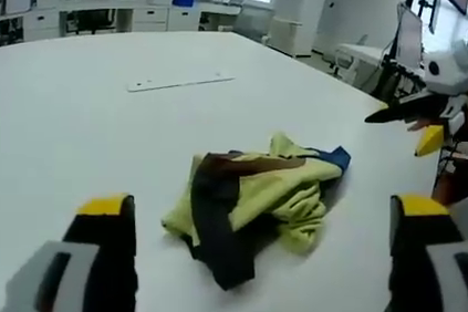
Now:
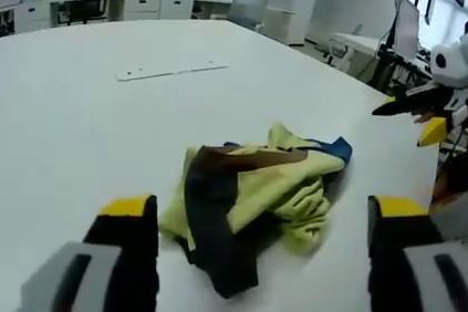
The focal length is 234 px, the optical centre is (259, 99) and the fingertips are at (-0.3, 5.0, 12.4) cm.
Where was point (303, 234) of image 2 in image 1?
[299, 234]
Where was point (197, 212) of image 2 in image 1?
[202, 212]
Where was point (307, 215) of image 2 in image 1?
[302, 216]
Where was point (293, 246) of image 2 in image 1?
[290, 245]
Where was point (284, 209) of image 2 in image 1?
[281, 211]
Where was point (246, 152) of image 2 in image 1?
[247, 158]
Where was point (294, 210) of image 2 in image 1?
[291, 212]
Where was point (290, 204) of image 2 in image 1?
[287, 206]
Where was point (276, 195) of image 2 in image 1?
[273, 197]
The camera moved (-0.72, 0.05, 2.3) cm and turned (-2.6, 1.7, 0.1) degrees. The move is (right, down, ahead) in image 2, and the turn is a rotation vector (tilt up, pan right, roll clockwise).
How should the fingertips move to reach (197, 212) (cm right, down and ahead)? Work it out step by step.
In image 1: (202, 212)
Lens distortion: large, but it mostly cancels out here
With the camera's turn undone = (202, 212) rotated by (2.6, -1.7, -0.1) degrees = (196, 200)
Parallax in y = 200 − 212 = -12 px
Pixels from centre = 200 − 99 = 101 px
Depth = (focal length × move down − pixels from centre × move ahead) / parallax = (234 × 0.05 − 101 × 2.3) / (-12) = (11.7 − 232.3) / (-12) = -220.6 / (-12) = 18.4 cm
Right of the camera ≈ -5.5 cm
Down from the camera ≈ 10.0 cm
From the fingertips = (right, down, depth) − fingertips = (-5.5, 10.0, 18.4) − (-0.3, 5.0, 12.4) = (-5.2, 5.0, 6.0) cm
Would the fingertips close on that exact spot? no
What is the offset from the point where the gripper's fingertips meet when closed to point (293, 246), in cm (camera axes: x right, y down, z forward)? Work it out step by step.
In image 1: (290, 245)
Lens distortion: too large to triangulate
Depth ≈ 21.2 cm
Right of the camera ≈ 3.6 cm
Down from the camera ≈ 15.7 cm
From the fingertips = (right, down, depth) − fingertips = (3.6, 15.7, 21.2) − (-0.3, 5.0, 12.4) = (3.9, 10.7, 8.8) cm
Would the fingertips close on that exact spot? no
